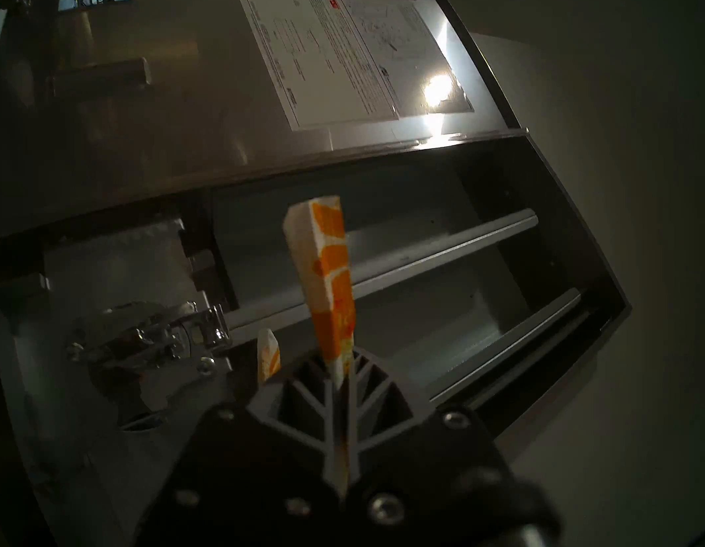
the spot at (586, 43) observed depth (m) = 1.054
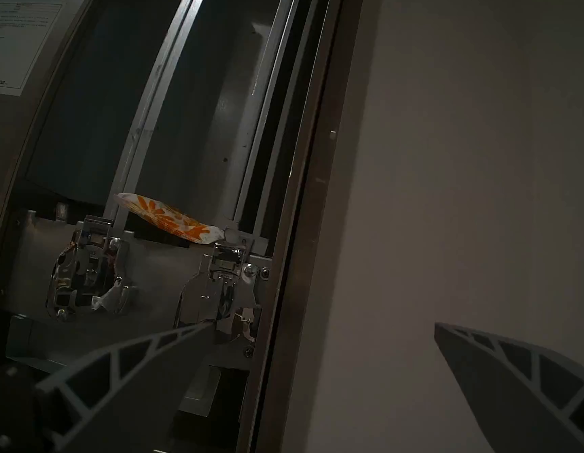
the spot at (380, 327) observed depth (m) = 0.329
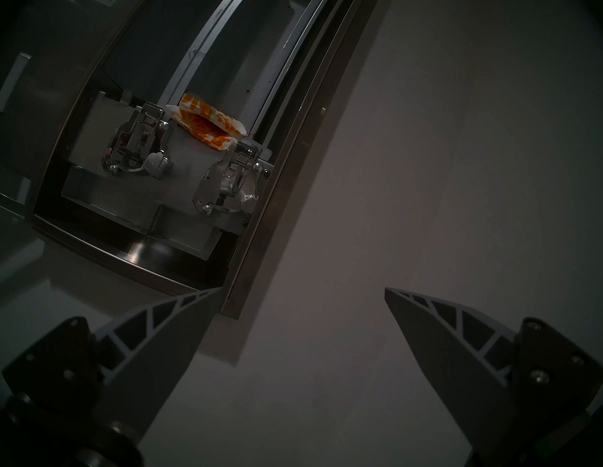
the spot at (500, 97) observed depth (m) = 0.380
